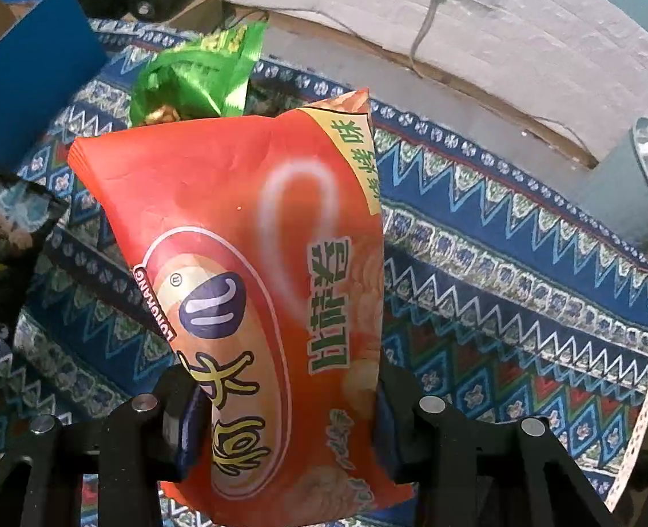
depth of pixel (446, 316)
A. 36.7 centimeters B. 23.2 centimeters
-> B. 23.2 centimeters
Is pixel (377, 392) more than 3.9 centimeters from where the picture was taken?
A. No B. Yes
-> B. Yes
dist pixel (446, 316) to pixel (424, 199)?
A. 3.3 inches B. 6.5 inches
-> A. 3.3 inches
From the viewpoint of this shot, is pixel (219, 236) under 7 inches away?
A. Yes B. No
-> A. Yes
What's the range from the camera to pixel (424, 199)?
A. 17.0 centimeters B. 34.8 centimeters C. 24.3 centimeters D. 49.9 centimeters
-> C. 24.3 centimeters
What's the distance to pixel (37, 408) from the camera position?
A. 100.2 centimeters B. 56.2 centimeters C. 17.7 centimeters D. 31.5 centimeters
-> C. 17.7 centimeters
